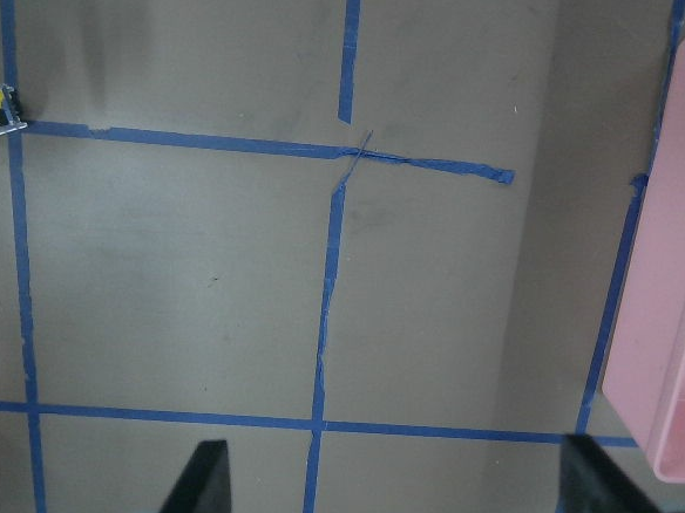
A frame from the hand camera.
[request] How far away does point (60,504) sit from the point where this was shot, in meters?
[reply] 0.496 m
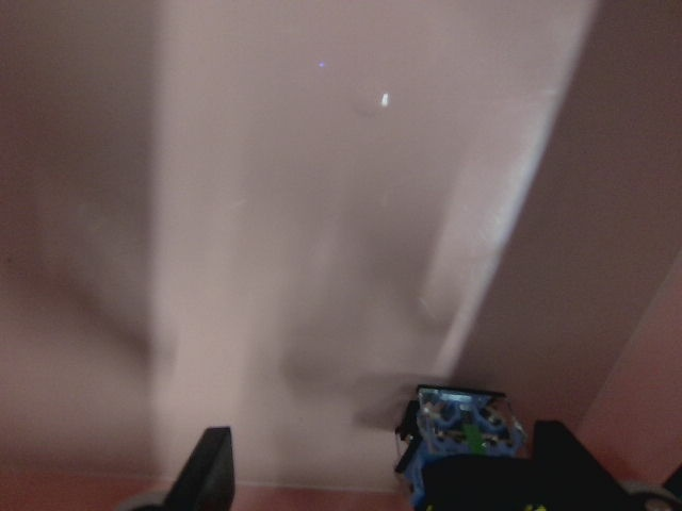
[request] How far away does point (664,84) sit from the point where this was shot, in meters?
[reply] 0.128 m
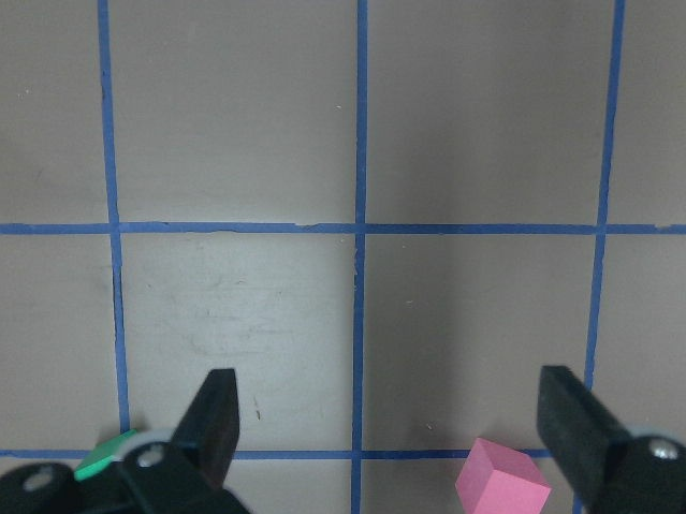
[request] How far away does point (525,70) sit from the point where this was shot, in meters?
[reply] 0.471 m
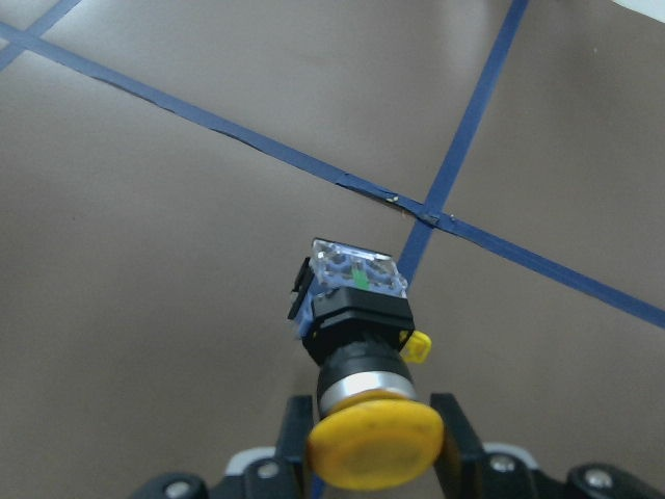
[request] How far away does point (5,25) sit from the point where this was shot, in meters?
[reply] 0.269 m
